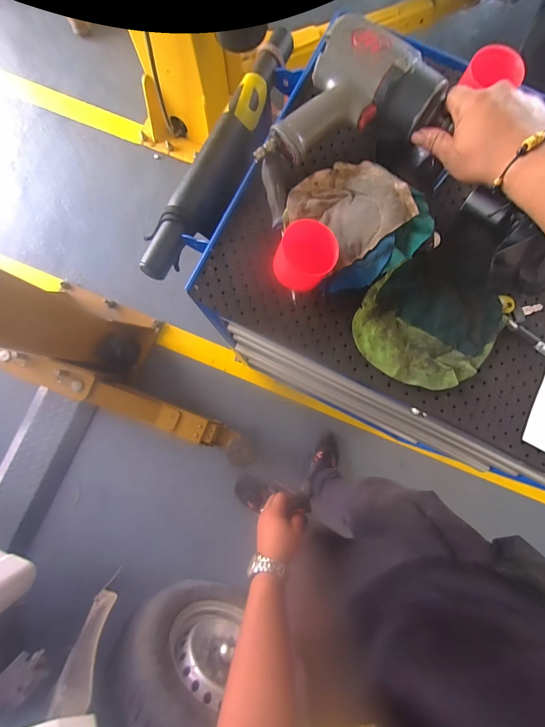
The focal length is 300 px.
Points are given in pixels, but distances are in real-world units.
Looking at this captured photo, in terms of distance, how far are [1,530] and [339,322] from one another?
161.6 centimetres

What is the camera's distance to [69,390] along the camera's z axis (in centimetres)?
112.4

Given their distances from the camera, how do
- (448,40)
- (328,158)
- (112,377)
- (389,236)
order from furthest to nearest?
(448,40), (112,377), (328,158), (389,236)

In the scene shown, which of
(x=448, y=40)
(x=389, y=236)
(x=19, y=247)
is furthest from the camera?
(x=448, y=40)

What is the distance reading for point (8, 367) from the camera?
3.683 ft

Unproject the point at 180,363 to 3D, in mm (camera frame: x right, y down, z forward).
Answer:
(-410, 1, 1330)

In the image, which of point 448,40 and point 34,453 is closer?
point 34,453

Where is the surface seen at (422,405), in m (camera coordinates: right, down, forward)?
(0.181, 0.051, 0.358)

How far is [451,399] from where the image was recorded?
1.171 ft

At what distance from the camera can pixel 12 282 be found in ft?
2.420

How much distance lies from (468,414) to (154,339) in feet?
4.084

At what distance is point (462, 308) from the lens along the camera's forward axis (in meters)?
0.361

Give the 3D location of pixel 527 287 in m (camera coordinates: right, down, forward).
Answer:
(0.321, -0.096, 0.374)

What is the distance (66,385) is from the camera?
110.6 cm

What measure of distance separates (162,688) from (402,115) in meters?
1.213

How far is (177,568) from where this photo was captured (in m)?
1.234

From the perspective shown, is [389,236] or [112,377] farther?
[112,377]

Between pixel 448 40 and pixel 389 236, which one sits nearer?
pixel 389 236

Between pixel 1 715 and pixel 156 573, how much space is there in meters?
0.652

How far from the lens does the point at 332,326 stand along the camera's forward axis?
37.5 centimetres

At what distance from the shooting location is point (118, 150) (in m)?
1.424

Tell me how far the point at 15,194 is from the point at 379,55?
1.733 meters

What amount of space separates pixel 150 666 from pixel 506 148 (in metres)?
1.203
